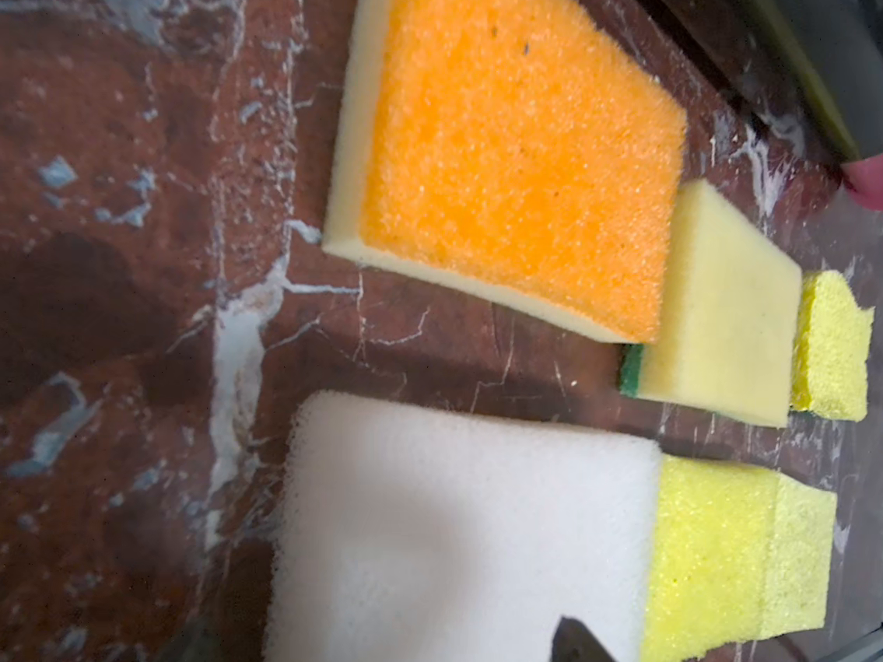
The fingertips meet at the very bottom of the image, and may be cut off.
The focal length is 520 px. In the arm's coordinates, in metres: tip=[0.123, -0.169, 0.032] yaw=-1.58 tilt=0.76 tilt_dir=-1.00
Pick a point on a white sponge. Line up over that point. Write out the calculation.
White sponge: at (443, 558)
Where the gripper would land: (360, 632)
Error right in the image ≈ 0.020 m
Error up in the image ≈ 0.008 m
Image right, in the arm's axes = (cos(yaw), sin(yaw)) = (cos(-1.58), sin(-1.58)) = (-0.009, -1.000)
Image up, in the arm's axes = (-sin(yaw), cos(yaw)) = (1.000, -0.009)
Move = error right × image right + error up × image up = 0.020 × (-0.009, -1.000) + 0.008 × (1.000, -0.009) = (0.008, -0.020) m
Target = tip + move = (0.123, -0.169) + (0.008, -0.020) = (0.131, -0.189) m
Distance to move = √(0.008² + (-0.020)²) = 0.022 m
Lined up already (within 0.02 m)? 0.022 ≥ 0.02, so no
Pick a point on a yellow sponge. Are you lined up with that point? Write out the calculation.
Yellow sponge: at (710, 558)
Where the gripper would land: (360, 632)
Error right in the image ≈ 0.167 m
Error up in the image ≈ -0.035 m (measured in the arm's xy plane; from this camera angle, the point appears above the landing spot)
Image right, in the arm's axes = (cos(yaw), sin(yaw)) = (cos(-1.58), sin(-1.58)) = (-0.009, -1.000)
Image up, in the arm's axes = (-sin(yaw), cos(yaw)) = (1.000, -0.009)
Move = error right × image right + error up × image up = 0.167 × (-0.009, -1.000) + (-0.035) × (1.000, -0.009) = (-0.037, -0.167) m
Target = tip + move = (0.123, -0.169) + (-0.037, -0.167) = (0.086, -0.336) m
Distance to move = √((-0.037)² + (-0.167)²) = 0.171 m
Lined up (within 0.02 m)? 0.171 ≥ 0.02, so no
